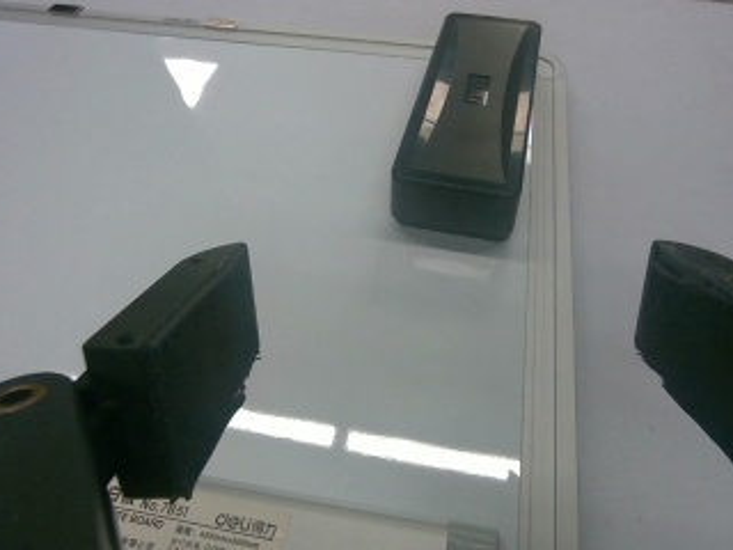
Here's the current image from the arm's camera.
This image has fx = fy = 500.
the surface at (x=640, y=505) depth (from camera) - 149mm
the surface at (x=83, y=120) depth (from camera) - 267mm
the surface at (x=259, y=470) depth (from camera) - 162mm
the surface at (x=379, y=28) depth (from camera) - 317mm
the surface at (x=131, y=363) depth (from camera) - 69mm
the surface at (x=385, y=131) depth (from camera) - 251mm
